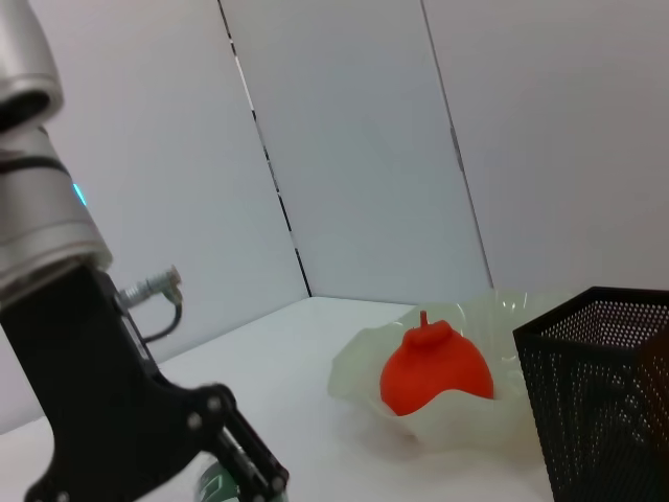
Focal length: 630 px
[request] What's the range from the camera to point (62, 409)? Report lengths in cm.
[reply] 27.4 cm.
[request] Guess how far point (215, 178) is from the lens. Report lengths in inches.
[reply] 37.7 in or so.
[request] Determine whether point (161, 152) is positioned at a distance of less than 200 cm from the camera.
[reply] yes
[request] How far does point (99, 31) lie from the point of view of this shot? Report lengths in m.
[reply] 0.866 m from the camera.
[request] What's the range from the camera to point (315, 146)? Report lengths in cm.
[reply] 88.6 cm or so.
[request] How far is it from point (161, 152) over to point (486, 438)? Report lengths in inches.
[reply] approx 25.7 in
